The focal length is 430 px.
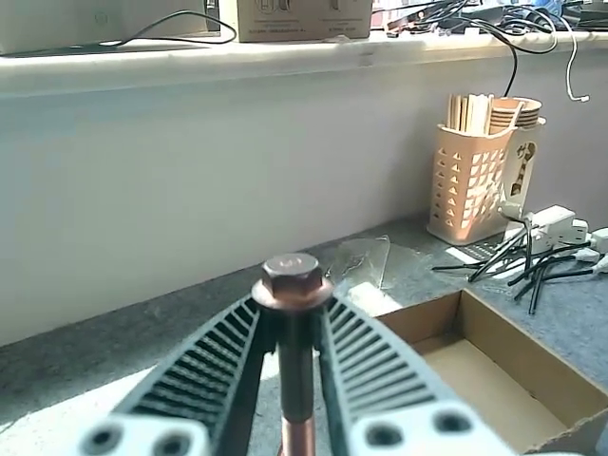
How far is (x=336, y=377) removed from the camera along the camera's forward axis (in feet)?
0.293

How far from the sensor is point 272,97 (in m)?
0.495

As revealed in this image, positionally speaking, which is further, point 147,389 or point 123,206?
point 123,206

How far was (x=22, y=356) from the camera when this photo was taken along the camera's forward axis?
1.388 feet

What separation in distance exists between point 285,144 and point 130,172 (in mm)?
183

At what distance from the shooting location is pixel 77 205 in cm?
42.8

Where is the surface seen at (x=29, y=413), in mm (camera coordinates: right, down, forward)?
(-232, 158, 361)

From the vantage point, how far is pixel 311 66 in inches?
18.71

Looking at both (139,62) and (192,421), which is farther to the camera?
(139,62)

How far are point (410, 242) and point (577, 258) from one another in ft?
0.687

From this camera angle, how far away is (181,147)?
461 millimetres

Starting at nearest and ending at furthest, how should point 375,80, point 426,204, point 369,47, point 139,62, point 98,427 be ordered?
point 98,427, point 139,62, point 369,47, point 375,80, point 426,204

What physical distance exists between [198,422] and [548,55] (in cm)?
82.2

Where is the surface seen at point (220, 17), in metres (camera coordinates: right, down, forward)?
(-0.100, -0.251, 0.515)

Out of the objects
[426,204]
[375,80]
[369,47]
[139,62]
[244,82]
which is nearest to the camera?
[139,62]

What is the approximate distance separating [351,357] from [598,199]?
1.136 m

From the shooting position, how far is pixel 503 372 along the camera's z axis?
1.282 feet

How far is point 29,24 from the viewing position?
34.8 centimetres

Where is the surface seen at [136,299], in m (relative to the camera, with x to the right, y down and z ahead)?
(-0.195, 0.084, 0.499)

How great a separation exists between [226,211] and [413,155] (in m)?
0.307

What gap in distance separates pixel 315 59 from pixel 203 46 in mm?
123

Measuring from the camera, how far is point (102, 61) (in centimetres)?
36.5
